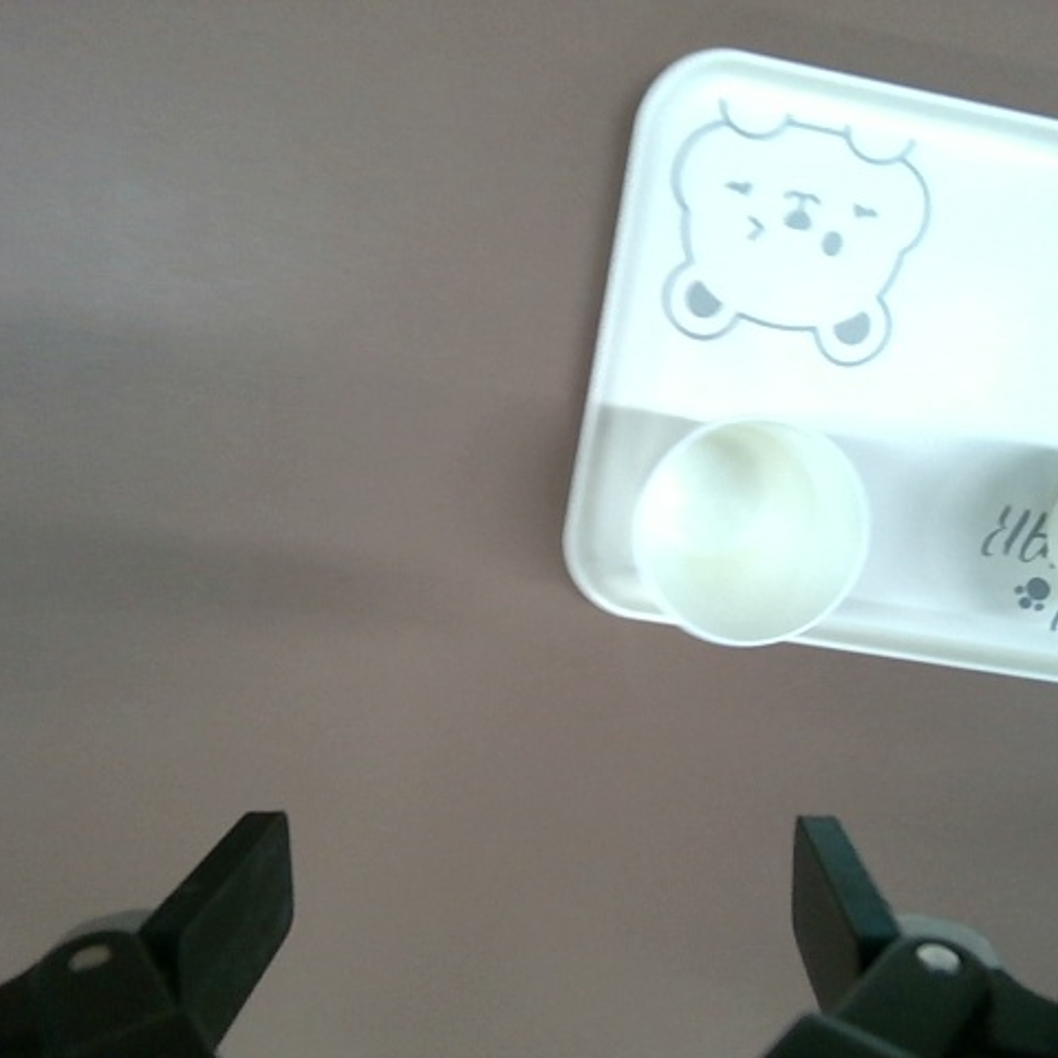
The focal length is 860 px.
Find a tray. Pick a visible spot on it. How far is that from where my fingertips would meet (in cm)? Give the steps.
Where the fingertips would meet: at (541, 861), depth ~ 16.4 cm
Tray: at (1008, 303), depth ~ 34.7 cm
Forward = object depth - fingertip depth = 34.7 - 16.4 = 18.3 cm
Right of the fingertips ~ 17.9 cm
Down from the fingertips ~ -15.9 cm
Total distance = sqrt(forward**2 + right**2 + down**2) = sqrt(18.3**2 + 17.9**2 + (-15.9)**2) = 30.1 cm
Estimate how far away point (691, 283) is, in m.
0.339
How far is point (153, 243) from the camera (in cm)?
32.8
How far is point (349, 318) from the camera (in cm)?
33.8
